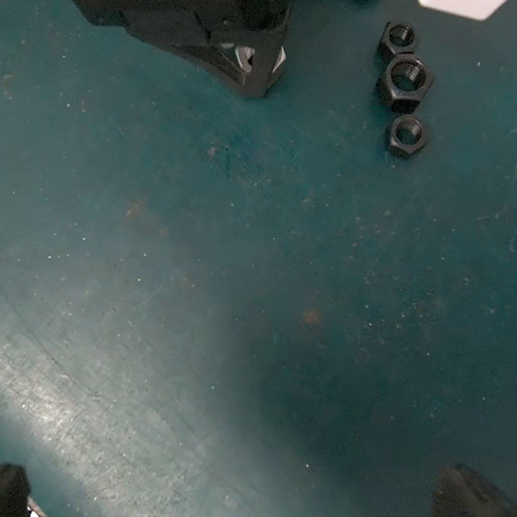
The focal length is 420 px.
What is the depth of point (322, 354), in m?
0.203
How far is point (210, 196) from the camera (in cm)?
22.2
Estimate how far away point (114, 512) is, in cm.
19.6
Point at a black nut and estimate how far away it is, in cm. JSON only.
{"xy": [405, 82], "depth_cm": 22.5}
